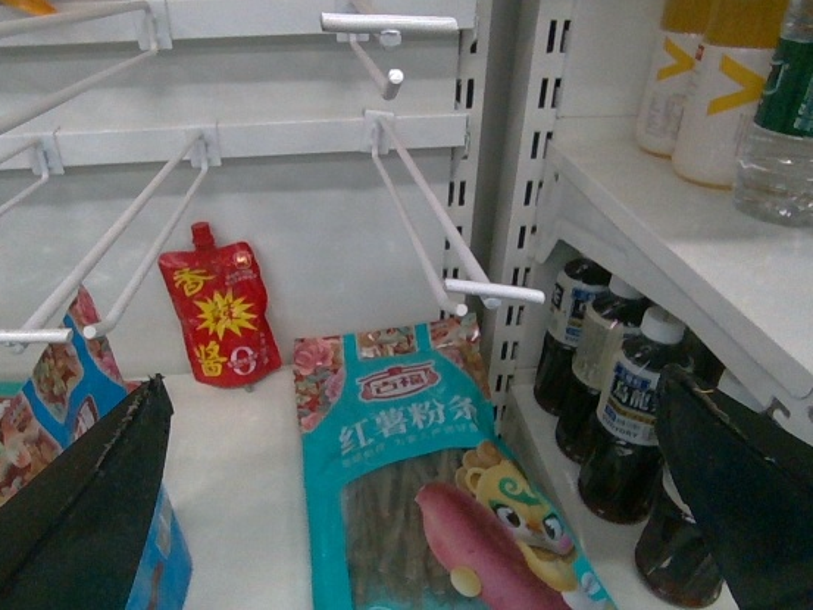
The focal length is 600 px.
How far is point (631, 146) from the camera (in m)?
0.54
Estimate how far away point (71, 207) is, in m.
0.53
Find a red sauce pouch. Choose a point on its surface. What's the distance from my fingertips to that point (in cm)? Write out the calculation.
Where the fingertips would meet: at (407, 408), depth: about 10.0 cm
Red sauce pouch: at (213, 282), depth: about 57.6 cm
Ahead = object depth - fingertip depth = 57.6 - 10.0 = 47.6 cm
Right of the fingertips: about -14.7 cm
Down from the fingertips: about -1.4 cm
Distance = sqrt(ahead^2 + right^2 + down^2) = sqrt(47.6^2 + (-14.7)^2 + (-1.4)^2) = 49.8 cm
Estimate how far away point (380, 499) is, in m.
0.46
